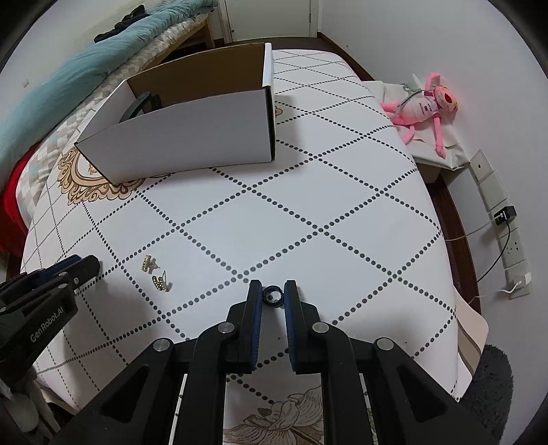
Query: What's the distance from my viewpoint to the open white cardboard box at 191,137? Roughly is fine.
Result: 0.14 metres
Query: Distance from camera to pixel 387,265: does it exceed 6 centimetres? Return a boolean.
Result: True
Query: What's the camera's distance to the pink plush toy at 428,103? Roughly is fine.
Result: 0.45 metres
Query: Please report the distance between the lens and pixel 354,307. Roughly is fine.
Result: 0.12 metres
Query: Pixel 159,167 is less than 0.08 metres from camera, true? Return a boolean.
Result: False
